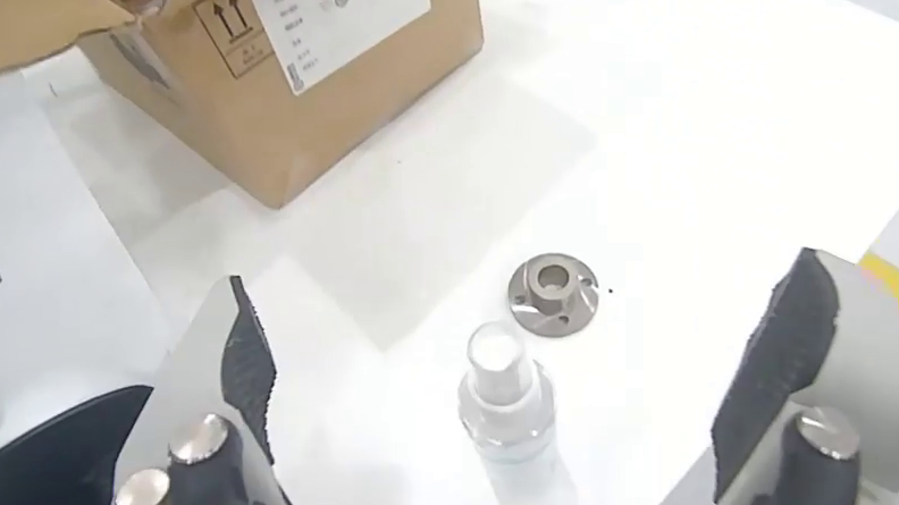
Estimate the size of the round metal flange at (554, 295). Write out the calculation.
Real size: about 5.6 cm
Edge pixels: (507, 295), (598, 295)
Size in the image = 598 - 507 = 91 px
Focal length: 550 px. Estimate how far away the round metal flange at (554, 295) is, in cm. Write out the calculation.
Distance from the camera = focal length * real size / size in the image = 550 * 5.6 / 91 = 33.8 cm
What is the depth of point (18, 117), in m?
1.472
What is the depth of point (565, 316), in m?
0.327
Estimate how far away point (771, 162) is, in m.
0.384
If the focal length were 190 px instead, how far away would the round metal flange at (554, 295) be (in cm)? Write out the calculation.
Distance from the camera = focal length * real size / size in the image = 190 * 5.6 / 91 = 11.7 cm
